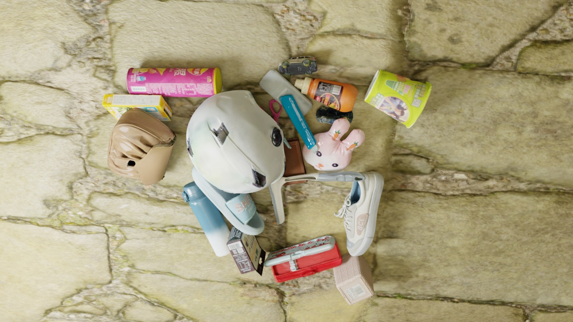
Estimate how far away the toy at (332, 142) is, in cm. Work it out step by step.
Opposite edges: (348, 121), (308, 164)
True span across the view ≈ 14.4 cm
Span in pixels = √((348 - 308)² + (164 - 121)²) = 59 px
Focal length ≈ 410 px
Distance from the camera = focal length × true span / span in pixels = 410 × 14.4 / 59 = 100.1 cm
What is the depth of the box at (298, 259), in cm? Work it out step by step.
Opposite edges: (264, 265), (336, 243)
True span across the view ≈ 20.8 cm
Span in pixels = √((336 - 264)² + (265 - 243)²) = 75 px
Distance from the camera = focal length × true span / span in pixels = 410 × 20.8 / 75 = 113.7 cm
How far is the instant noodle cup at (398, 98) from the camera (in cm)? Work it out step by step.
Opposite edges: (371, 81), (424, 107)
True span across the view ≈ 13.5 cm
Span in pixels = √((424 - 371)² + (107 - 81)²) = 59 px
Distance from the camera = focal length × true span / span in pixels = 410 × 13.5 / 59 = 93.8 cm
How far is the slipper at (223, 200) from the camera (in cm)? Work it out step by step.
Opposite edges: (193, 166), (257, 234)
True span across the view ≈ 24.2 cm
Span in pixels = √((257 - 193)² + (234 - 166)²) = 93 px
Distance from the camera = focal length × true span / span in pixels = 410 × 24.2 / 93 = 106.7 cm
